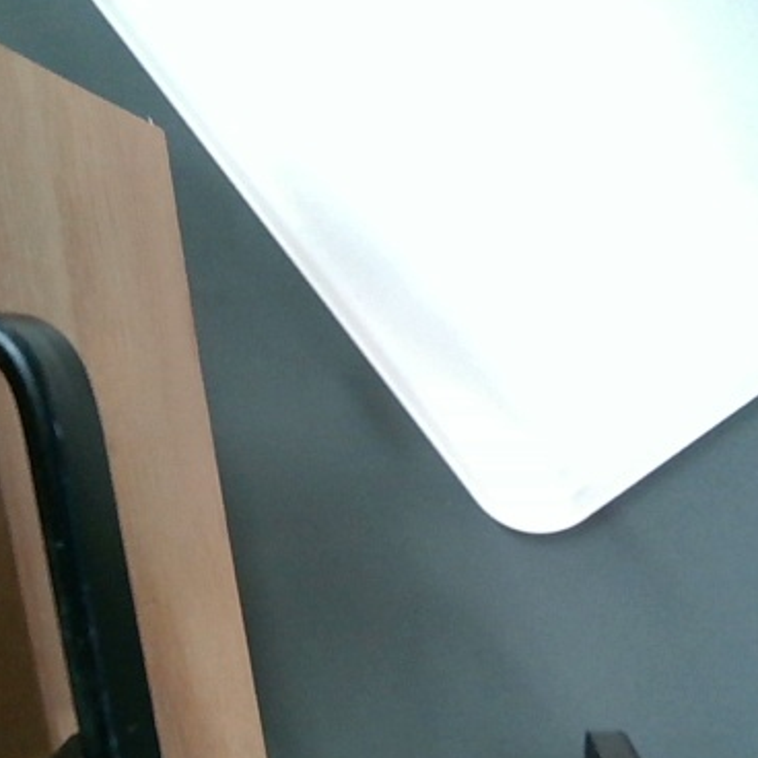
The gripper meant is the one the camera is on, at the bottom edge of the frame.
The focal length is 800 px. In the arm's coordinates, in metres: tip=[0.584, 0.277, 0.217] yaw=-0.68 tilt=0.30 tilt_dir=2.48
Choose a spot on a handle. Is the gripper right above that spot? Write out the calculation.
Handle: at (95, 639)
Going straight down, the gripper lands at: (521, 521)
Offset right in the image ≈ -0.027 m
Offset up in the image ≈ 0.032 m (as if seen from straight overhead; perspective puts the point's pixel below the landing spot)
Image right, in the arm's axes = (cos(yaw), sin(yaw)) = (cos(-0.68), sin(-0.68)) = (0.778, -0.629)
Image up, in the arm's axes = (-sin(yaw), cos(yaw)) = (0.629, 0.778)
Move = offset right · image right + offset up · image up = -0.027 · (0.778, -0.629) + 0.032 · (0.629, 0.778) = (-0.001, 0.042) m
New position = tip + move = (0.584, 0.277) + (-0.001, 0.042) = (0.583, 0.319) m
Length of the move = √((-0.001)² + 0.042²) = 0.042 m
Lined up (within 0.02 m)? 0.042 ≥ 0.02, so no
